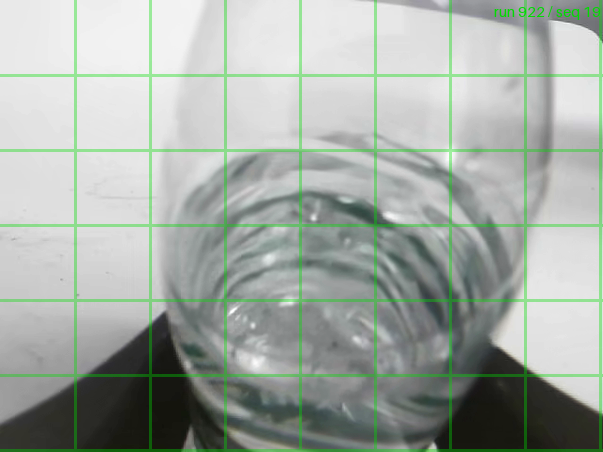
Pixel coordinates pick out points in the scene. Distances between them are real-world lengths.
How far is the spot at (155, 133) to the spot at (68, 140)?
Approx. 5.1 cm.
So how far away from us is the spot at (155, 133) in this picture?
Approx. 29.7 cm.
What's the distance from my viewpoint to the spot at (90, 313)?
Approx. 19.2 cm.
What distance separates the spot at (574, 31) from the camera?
Approx. 47.1 cm.
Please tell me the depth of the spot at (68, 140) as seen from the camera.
Approx. 28.6 cm.
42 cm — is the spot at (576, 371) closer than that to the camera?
Yes.
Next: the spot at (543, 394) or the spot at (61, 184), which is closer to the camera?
The spot at (543, 394).
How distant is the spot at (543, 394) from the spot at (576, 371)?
Approx. 12.6 cm.
